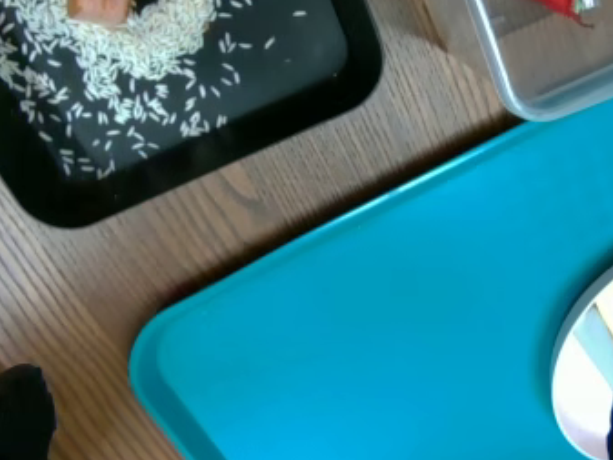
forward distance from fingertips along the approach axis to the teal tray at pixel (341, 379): 0.220 m
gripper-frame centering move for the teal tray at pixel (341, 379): 0.005 m right; 0.207 m down
